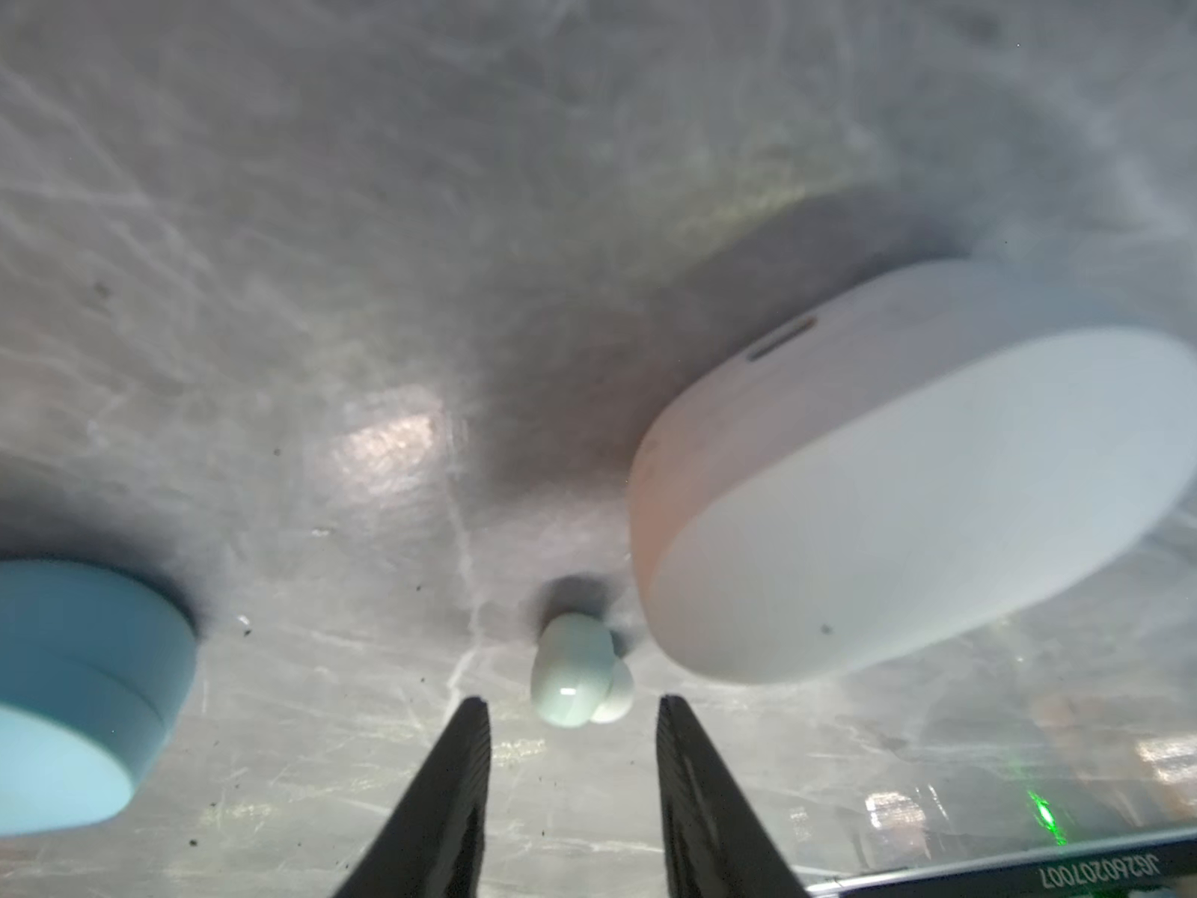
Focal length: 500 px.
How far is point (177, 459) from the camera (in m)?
0.074
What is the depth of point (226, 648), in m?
0.100
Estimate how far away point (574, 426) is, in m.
0.074
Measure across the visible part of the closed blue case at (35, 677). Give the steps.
Real size ≈ 4.1 cm
Endpoints: (35, 559), (35, 831)
Apparent size = 831 - 559 = 272 px
